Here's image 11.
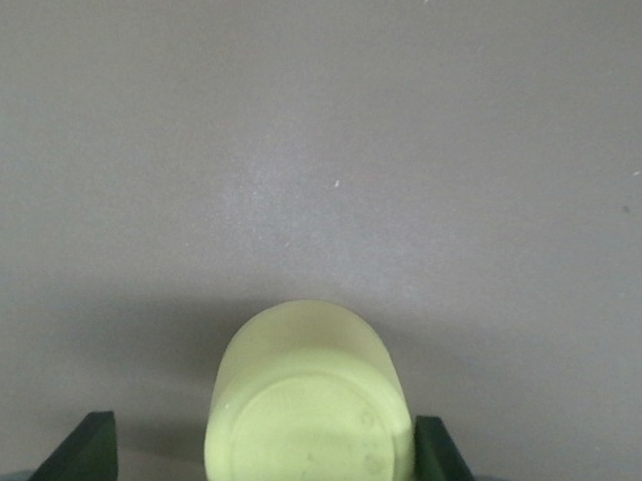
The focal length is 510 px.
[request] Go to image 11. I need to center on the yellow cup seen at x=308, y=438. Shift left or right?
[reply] Right.
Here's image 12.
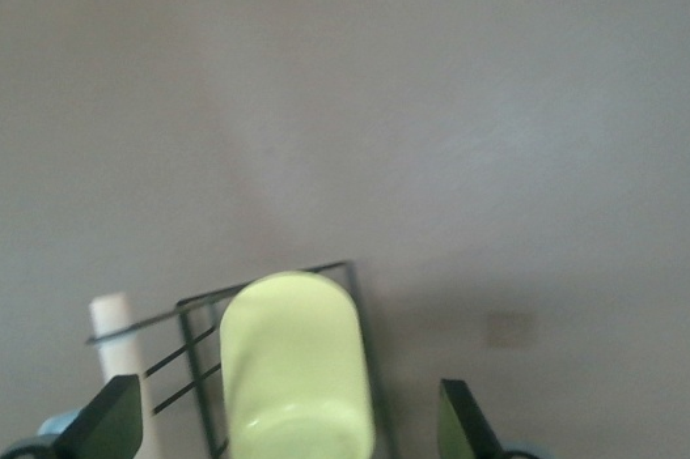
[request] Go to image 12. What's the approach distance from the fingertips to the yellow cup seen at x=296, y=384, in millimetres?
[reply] 13 mm.
